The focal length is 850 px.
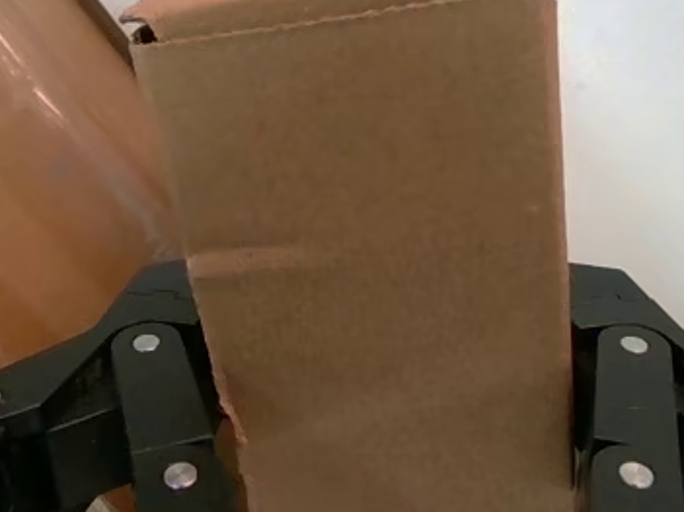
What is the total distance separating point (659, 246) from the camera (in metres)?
0.398

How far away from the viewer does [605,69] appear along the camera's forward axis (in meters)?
0.349

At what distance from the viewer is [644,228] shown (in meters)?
0.394

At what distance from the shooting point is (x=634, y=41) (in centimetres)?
34.3
